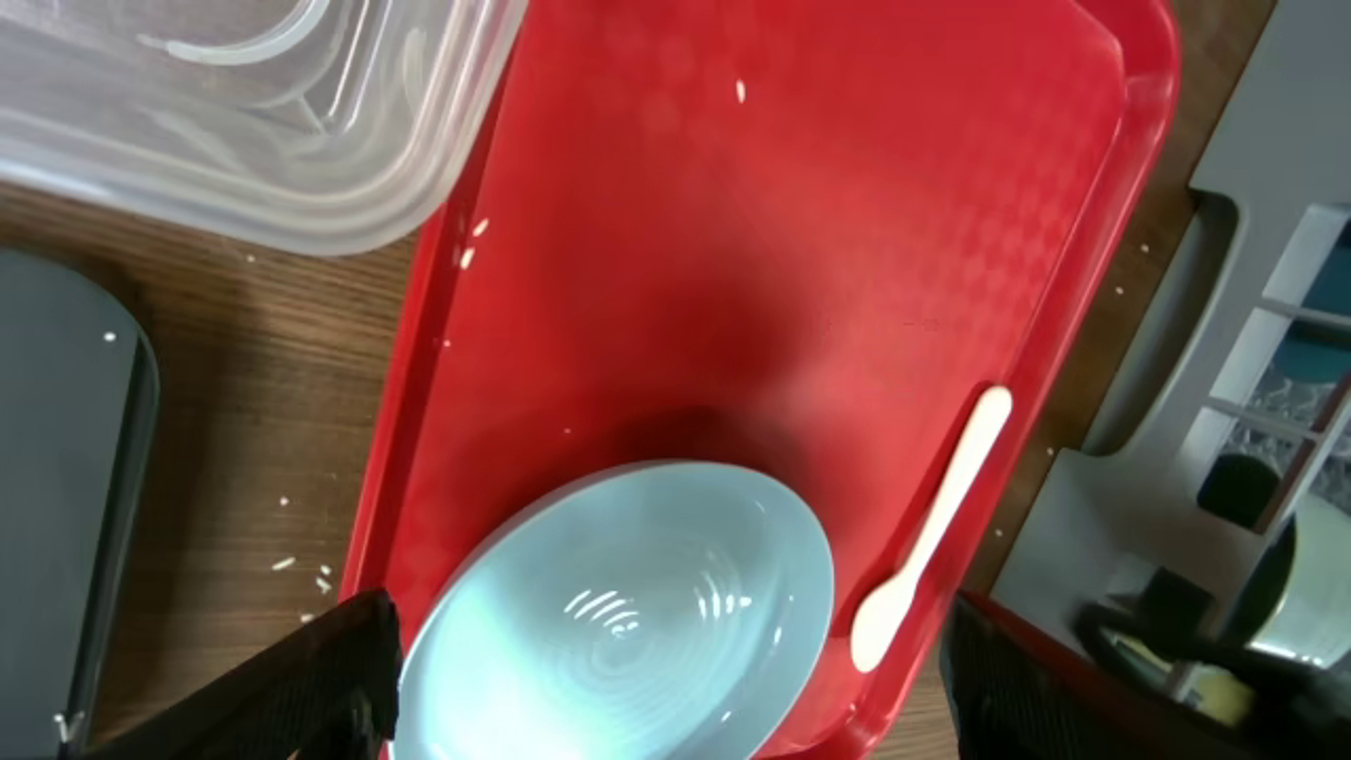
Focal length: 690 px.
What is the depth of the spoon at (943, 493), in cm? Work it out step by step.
Actual size ≈ 15.7 cm
Edges: (855, 665), (998, 387)
Apparent size = √((998 - 855)² + (665 - 387)²) = 313 px
Distance from the camera = focal length × actual size / apparent size = 690 × 15.7 / 313 = 34.6 cm
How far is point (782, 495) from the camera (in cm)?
27.2
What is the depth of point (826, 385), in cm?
28.7
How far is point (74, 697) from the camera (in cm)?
19.4
